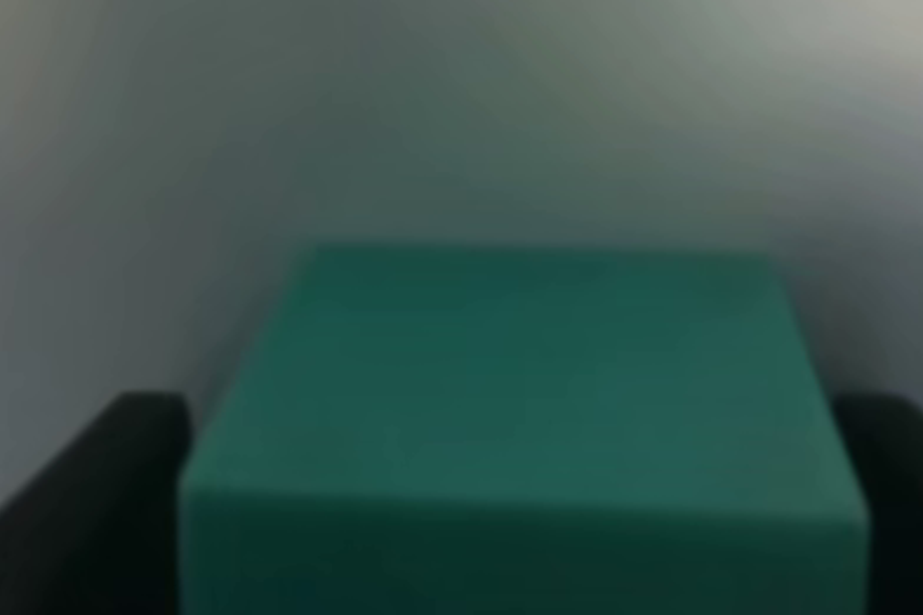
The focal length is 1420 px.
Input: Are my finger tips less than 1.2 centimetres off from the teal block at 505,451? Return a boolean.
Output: False
